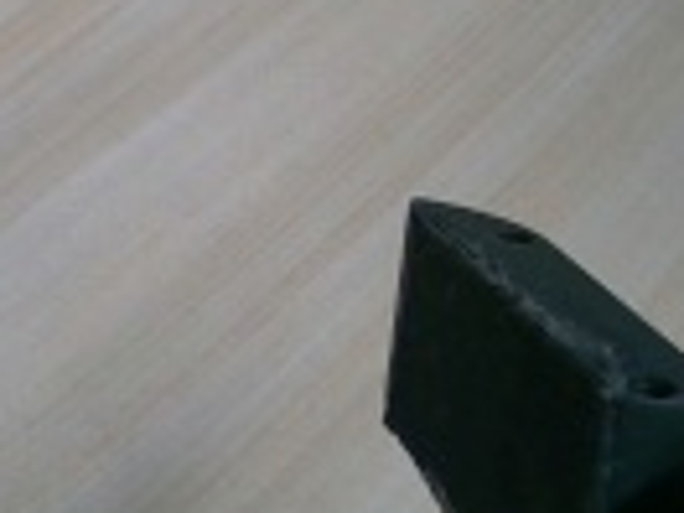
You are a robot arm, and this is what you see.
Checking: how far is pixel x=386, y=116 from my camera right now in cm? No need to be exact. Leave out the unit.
21

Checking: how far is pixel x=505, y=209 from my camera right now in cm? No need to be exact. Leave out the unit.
21

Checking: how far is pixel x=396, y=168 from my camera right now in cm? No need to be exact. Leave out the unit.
21

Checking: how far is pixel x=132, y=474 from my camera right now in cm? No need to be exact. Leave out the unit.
16

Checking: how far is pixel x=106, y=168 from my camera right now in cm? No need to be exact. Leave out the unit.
19

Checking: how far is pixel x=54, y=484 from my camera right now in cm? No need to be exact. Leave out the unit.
16

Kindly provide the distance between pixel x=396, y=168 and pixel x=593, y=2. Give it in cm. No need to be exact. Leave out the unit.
7

